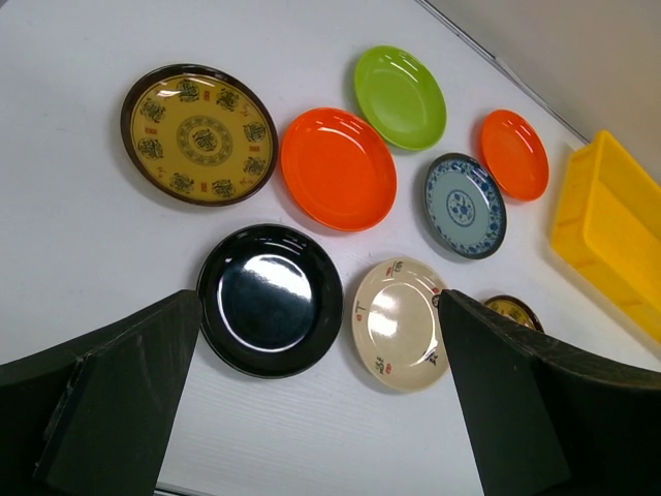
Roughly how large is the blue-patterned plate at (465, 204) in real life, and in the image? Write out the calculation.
Actual span ~ 15.1 cm
Opposite edges: (440, 157), (489, 256)
Span in the image = sqrt((489 - 440)**2 + (256 - 157)**2) = 110 px
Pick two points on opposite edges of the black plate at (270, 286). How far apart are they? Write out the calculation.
Actual span ~ 14.8 cm
Opposite edges: (261, 224), (280, 376)
Span in the image = sqrt((280 - 261)**2 + (376 - 224)**2) = 153 px
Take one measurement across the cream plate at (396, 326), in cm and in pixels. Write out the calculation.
Actual span ~ 14.9 cm
Opposite edges: (397, 257), (401, 390)
Span in the image = sqrt((401 - 397)**2 + (390 - 257)**2) = 133 px
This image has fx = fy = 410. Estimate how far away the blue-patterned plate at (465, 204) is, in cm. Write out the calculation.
Depth = focal length * actual span / span in the image = 410 * 15.1 / 110 = 56.3 cm
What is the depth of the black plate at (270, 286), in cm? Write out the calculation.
Depth = focal length * actual span / span in the image = 410 * 14.8 / 153 = 39.7 cm
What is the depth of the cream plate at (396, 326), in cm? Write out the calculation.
Depth = focal length * actual span / span in the image = 410 * 14.9 / 133 = 45.9 cm
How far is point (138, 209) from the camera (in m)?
0.365
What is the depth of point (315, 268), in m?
0.426
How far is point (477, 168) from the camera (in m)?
0.577
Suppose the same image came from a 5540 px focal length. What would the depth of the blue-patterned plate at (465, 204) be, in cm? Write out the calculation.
Depth = focal length * actual span / span in the image = 5540 * 15.1 / 110 = 760.5 cm
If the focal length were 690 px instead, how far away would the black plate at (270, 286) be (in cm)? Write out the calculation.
Depth = focal length * actual span / span in the image = 690 * 14.8 / 153 = 66.7 cm
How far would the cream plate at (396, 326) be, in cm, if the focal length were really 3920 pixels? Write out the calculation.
Depth = focal length * actual span / span in the image = 3920 * 14.9 / 133 = 439.2 cm
